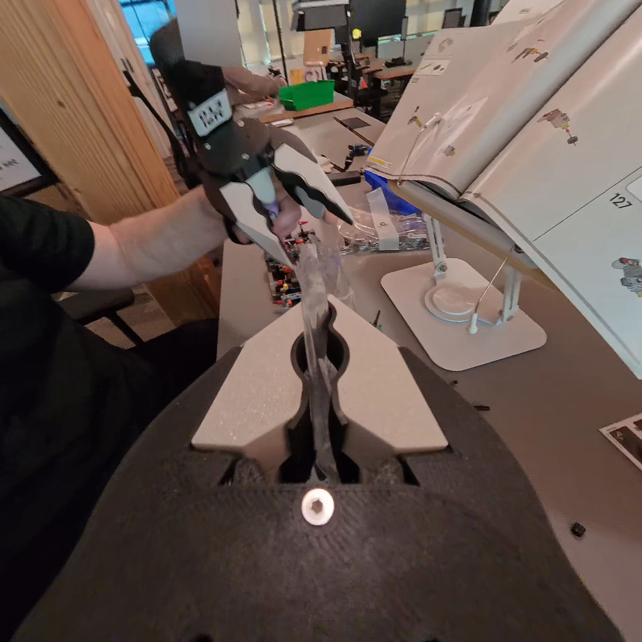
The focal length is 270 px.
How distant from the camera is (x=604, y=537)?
0.763 ft

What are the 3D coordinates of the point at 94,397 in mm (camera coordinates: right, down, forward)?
(-238, 80, 282)

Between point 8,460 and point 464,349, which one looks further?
point 464,349

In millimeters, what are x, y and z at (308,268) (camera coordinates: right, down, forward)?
(-5, -23, 118)

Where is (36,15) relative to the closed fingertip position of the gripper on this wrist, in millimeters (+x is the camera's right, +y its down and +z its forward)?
(-466, -486, 289)

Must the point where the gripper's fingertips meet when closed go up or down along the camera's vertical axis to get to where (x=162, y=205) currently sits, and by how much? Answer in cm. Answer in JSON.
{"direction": "up", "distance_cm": 27.9}

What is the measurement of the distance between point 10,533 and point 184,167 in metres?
2.341

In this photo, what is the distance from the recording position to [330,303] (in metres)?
0.121

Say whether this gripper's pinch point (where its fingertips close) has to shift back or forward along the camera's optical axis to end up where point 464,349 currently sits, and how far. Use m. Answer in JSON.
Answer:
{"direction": "forward", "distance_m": 0.224}

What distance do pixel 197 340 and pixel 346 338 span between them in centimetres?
46.8

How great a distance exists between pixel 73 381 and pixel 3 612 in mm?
172

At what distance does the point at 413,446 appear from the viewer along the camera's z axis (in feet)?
0.209

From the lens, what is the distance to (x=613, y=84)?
20.3 cm

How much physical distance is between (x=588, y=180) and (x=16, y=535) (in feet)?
1.648

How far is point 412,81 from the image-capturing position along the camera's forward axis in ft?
1.314

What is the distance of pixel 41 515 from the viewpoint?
0.701 feet

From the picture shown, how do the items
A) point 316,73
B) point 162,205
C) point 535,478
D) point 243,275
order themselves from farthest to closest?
1. point 316,73
2. point 162,205
3. point 243,275
4. point 535,478

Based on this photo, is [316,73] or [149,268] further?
[316,73]

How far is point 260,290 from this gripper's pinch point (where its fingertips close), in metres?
0.394

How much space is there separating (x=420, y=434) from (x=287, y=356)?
46mm

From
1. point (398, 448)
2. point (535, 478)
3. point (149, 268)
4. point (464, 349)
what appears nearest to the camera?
point (398, 448)

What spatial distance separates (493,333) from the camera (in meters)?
0.388

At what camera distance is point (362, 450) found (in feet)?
0.230

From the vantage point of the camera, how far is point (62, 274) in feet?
1.181

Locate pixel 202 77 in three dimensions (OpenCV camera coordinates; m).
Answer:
(-0.091, -0.187, 0.207)

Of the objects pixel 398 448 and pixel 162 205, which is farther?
pixel 162 205

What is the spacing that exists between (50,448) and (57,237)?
26.8 centimetres
